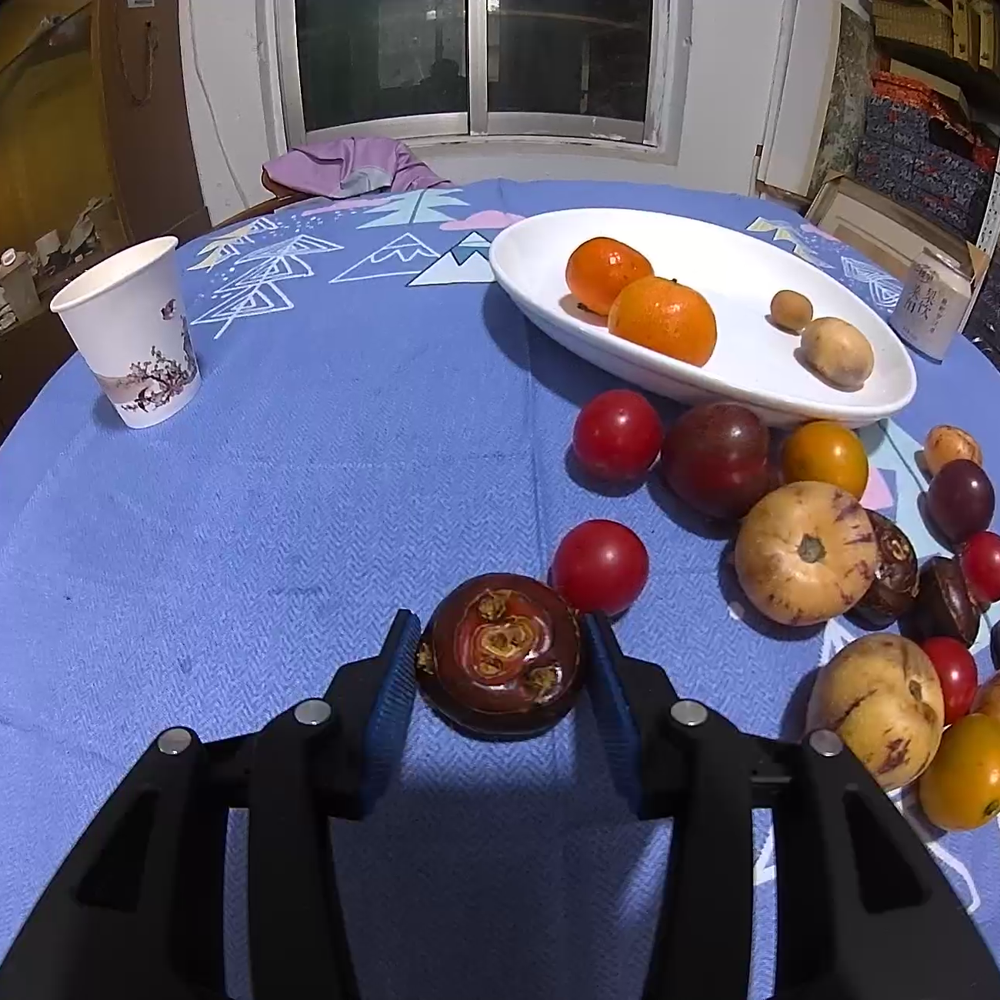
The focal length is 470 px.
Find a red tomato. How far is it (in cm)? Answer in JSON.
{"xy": [602, 557], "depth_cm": 12.1}
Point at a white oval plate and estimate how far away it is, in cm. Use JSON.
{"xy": [756, 366], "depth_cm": 21.1}
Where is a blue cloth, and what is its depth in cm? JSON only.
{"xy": [367, 449], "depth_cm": 17.9}
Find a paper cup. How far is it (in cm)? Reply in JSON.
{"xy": [123, 310], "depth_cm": 14.6}
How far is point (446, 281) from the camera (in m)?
0.28
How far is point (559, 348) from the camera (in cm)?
22.3
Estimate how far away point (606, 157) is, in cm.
106.7
